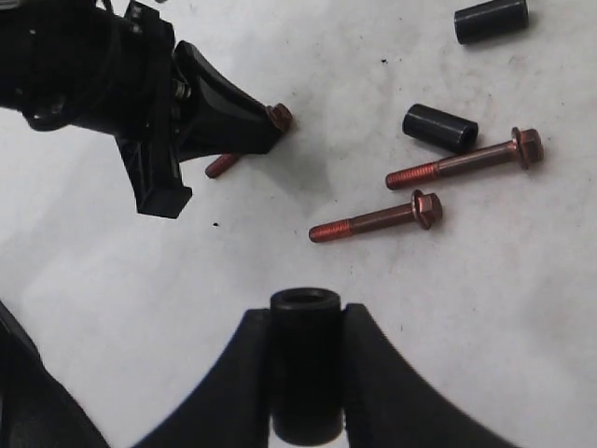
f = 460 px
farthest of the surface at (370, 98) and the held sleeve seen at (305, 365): The surface at (370, 98).
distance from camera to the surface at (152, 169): 21.2 cm.
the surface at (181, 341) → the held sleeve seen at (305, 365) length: 21.4 cm.
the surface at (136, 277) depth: 33.3 cm.
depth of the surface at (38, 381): 35.0 cm.
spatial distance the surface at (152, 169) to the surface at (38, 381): 24.2 cm.
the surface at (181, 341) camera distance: 29.3 cm.
